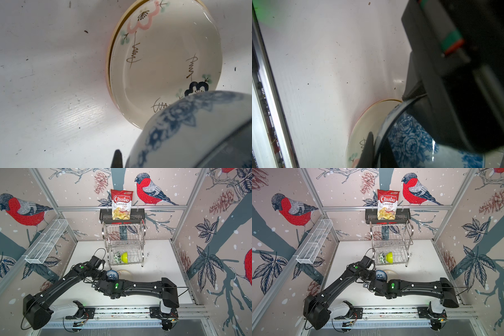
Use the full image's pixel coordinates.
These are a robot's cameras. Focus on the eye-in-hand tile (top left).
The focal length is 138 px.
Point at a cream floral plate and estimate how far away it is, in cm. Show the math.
Pixel: (163, 59)
Endpoints: (105, 81), (214, 23)
Apparent size = √((214 − 105)² + (81 − 23)²) = 123 px
True size ≈ 19.2 cm
Distance = focal length × true size / apparent size = 138 × 19.2 / 123 = 21.5 cm
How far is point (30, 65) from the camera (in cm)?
18.3
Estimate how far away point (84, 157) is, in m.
0.234
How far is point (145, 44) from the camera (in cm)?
20.8
